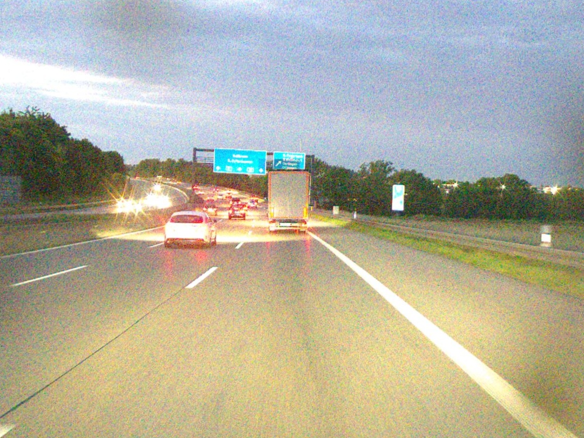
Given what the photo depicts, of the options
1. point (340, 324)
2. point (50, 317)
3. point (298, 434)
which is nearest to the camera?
point (298, 434)

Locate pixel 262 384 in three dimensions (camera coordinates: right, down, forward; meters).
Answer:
(-0.26, 1.42, 7.90)

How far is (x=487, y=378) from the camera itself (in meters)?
8.07

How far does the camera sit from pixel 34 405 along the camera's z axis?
6.89 m

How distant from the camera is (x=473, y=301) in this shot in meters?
15.2

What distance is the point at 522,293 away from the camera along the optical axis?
55.6 ft

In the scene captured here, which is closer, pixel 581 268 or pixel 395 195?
pixel 581 268

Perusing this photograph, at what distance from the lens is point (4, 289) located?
16983 millimetres

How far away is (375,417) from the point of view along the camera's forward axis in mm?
6585

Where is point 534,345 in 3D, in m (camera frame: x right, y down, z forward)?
(2.90, 1.44, 10.36)

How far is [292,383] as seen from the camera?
25.7 feet

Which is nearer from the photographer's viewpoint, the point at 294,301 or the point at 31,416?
the point at 31,416

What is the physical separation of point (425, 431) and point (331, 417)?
76 centimetres

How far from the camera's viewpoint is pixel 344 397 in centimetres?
727

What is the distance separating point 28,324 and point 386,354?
5130 millimetres

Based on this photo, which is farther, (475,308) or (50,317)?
(475,308)

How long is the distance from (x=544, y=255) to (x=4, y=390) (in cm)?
1598

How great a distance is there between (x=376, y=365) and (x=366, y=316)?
4.19 metres

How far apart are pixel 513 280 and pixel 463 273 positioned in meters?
2.30

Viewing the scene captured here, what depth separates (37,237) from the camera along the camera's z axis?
34.3 metres

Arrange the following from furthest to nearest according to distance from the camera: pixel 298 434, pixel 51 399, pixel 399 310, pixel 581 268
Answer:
pixel 581 268
pixel 399 310
pixel 51 399
pixel 298 434

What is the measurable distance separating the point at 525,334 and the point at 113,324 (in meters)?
5.44

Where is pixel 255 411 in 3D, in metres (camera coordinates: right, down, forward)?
(-0.28, 1.42, 6.81)
